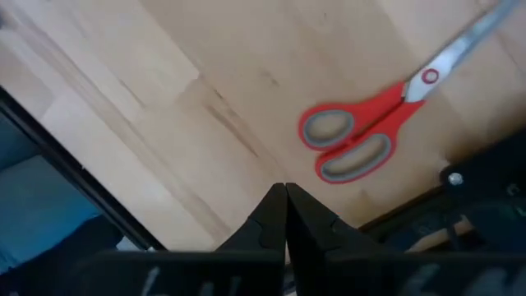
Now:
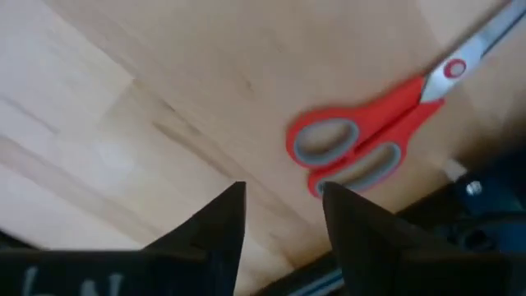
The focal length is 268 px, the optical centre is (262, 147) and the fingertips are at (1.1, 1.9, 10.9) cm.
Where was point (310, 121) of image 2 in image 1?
[316, 112]
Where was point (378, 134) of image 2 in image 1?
[372, 126]
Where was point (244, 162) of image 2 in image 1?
[265, 141]
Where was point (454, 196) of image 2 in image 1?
[444, 194]
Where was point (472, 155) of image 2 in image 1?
[462, 156]
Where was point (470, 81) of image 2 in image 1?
[447, 87]
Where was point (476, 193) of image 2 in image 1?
[457, 182]
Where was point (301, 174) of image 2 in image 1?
[310, 156]
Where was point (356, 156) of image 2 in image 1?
[354, 143]
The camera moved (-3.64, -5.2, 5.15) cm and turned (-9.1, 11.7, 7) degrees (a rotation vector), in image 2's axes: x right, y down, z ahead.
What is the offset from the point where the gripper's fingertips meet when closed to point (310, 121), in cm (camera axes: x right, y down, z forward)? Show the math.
In image 1: (316, 112)
Lens distortion: small
With the camera's turn undone = (316, 112) rotated by (9.1, -11.7, -7) degrees = (254, 65)
Disparity in x = 254 − 310 = -56 px
Pixels from centre = 254 − 262 = -8 px
Depth = (focal length × move right − pixels from centre × move ahead) ÷ disparity = (268 × (-3.64) − (-8) × 5.15) ÷ (-56) = (-975.52 − (-41.2)) ÷ (-56) = -934.32 ÷ (-56) = 16.7 cm
Right of the camera = (x − centre x) × depth ÷ focal length = (310 − 262) × 16.7 ÷ 268 = 3.0 cm
Down from the camera = (y − centre y) × depth ÷ focal length = (121 − 147) × 16.7 ÷ 268 = -1.6 cm
From the fingertips = (right, down, depth) − fingertips = (3.0, -1.6, 16.7) − (1.1, 1.9, 10.9) = (1.9, -3.5, 5.8) cm
Between the fingers? no
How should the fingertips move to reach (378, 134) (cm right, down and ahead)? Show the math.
In image 1: (372, 126)
Lens distortion: small
With the camera's turn undone = (372, 126) rotated by (9.1, -11.7, -7) degrees = (309, 75)
Disparity in x = 309 − 378 = -69 px
Pixels from centre = 309 − 262 = 47 px
Depth = (focal length × move right − pixels from centre × move ahead) ÷ disparity = (268 × (-3.64) − 47 × 5.15) ÷ (-69) = (-975.52 − 242.05) ÷ (-69) = -1217.57 ÷ (-69) = 17.6 cm
Right of the camera = (x − centre x) × depth ÷ focal length = (378 − 262) × 17.6 ÷ 268 = 7.6 cm
Down from the camera = (y − centre y) × depth ÷ focal length = (134 − 147) × 17.6 ÷ 268 = -0.9 cm
From the fingertips = (right, down, depth) − fingertips = (7.6, -0.9, 17.6) − (1.1, 1.9, 10.9) = (6.5, -2.8, 6.7) cm
Between the fingers? no
